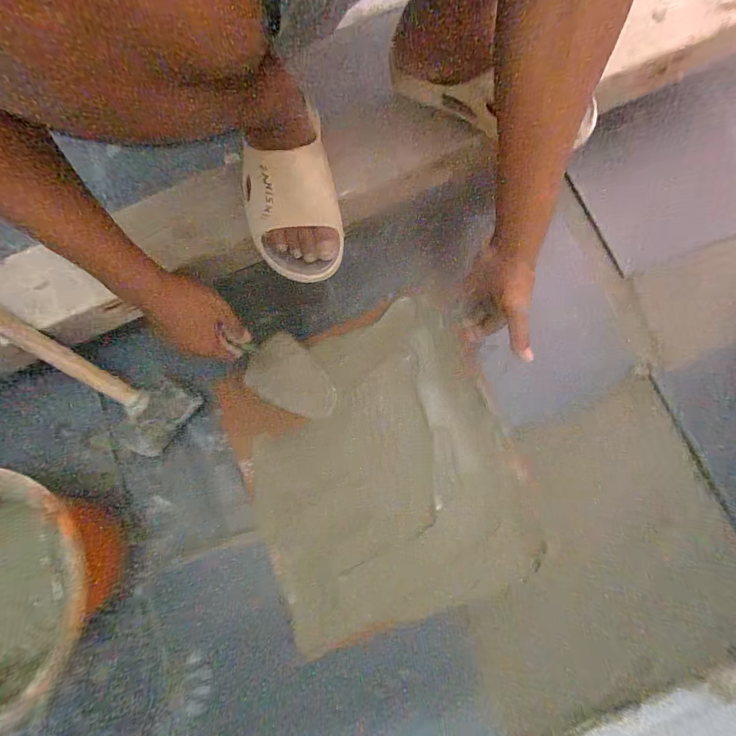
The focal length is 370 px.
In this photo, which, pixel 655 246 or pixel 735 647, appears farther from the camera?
pixel 655 246

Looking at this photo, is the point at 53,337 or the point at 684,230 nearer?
the point at 53,337

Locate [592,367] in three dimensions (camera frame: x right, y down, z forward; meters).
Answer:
(0.353, 0.000, 0.581)

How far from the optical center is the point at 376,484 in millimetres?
483

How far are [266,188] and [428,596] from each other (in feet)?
1.67

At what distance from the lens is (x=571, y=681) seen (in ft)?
1.60

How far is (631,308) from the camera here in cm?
55.9

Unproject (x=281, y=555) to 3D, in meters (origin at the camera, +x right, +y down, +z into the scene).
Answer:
(-0.115, 0.249, 0.491)

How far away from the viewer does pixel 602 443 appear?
0.56 metres

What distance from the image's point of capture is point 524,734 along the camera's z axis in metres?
0.46

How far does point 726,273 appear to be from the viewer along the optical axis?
0.57m

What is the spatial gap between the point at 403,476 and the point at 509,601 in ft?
0.96

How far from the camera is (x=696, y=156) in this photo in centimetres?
57.7

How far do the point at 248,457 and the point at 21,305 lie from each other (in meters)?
0.32

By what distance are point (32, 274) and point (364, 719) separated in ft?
2.13

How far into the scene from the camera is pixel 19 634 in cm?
41.1

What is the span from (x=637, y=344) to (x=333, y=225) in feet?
1.55

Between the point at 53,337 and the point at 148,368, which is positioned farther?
the point at 148,368

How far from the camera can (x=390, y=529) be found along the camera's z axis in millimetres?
471

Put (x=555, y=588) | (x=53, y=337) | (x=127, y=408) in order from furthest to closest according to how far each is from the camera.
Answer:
(x=555, y=588), (x=127, y=408), (x=53, y=337)

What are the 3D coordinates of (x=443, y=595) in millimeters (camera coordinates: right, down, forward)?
(90, 273, 442)

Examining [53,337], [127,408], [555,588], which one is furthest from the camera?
[555,588]

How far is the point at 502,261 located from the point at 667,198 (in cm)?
42.2
